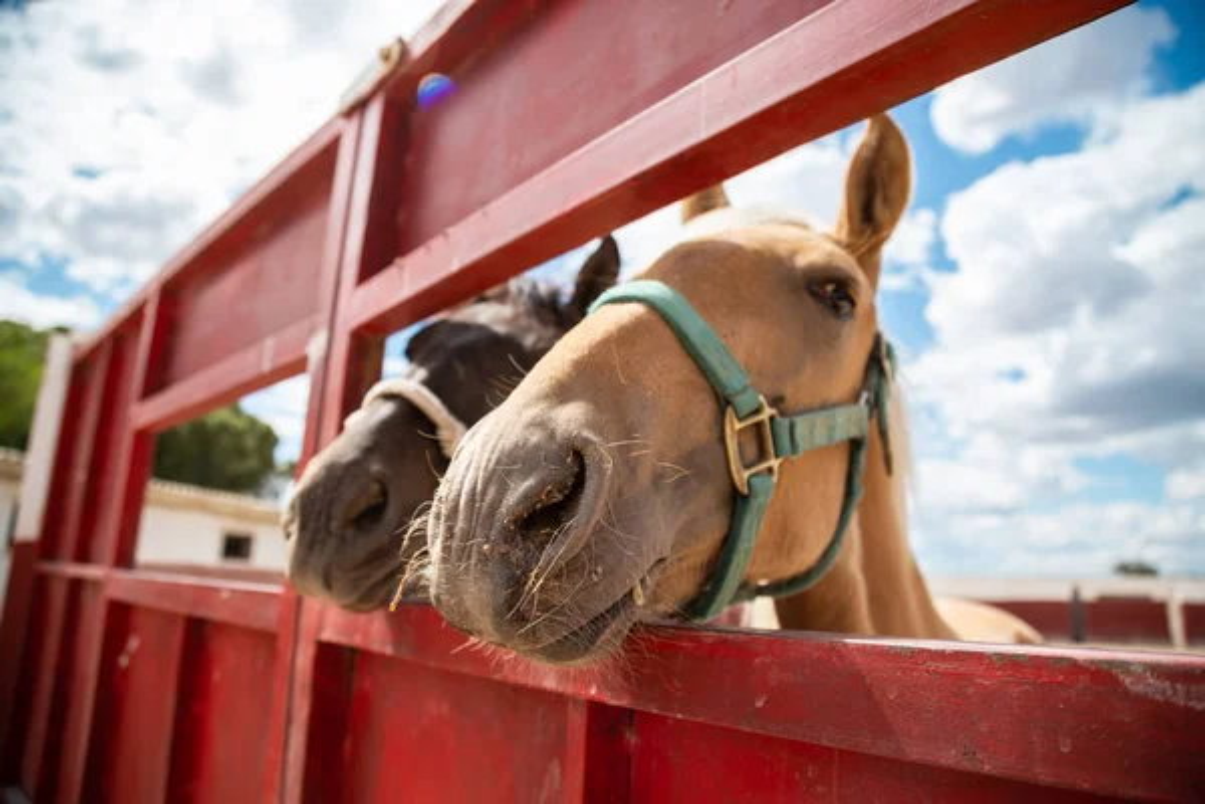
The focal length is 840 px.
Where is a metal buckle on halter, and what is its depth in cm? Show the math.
Location: (764, 445)
Edges: (748, 495), (758, 394)
Size in the image = √((758 - 748)² + (495 - 394)²) = 101 px
True size ≈ 7.7 cm
Distance from the camera = focal length · true size / size in the image = 840 · 7.7 / 101 = 64.0 cm
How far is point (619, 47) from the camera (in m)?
0.752
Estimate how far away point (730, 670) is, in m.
0.482
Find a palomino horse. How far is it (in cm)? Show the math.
Location: (677, 455)
Edges: (476, 636), (910, 169)
Size in the image = √((910 - 476)² + (636 - 169)²) = 638 px
True size ≈ 48.0 cm
Distance from the camera = focal length · true size / size in the image = 840 · 48.0 / 638 = 63.2 cm
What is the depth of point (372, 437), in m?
0.836
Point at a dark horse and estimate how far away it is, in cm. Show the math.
Location: (420, 433)
Edges: (296, 585), (609, 236)
Size in the image = √((609 - 296)² + (585 - 236)²) = 469 px
True size ≈ 47.8 cm
Distance from the camera = focal length · true size / size in the image = 840 · 47.8 / 469 = 85.6 cm
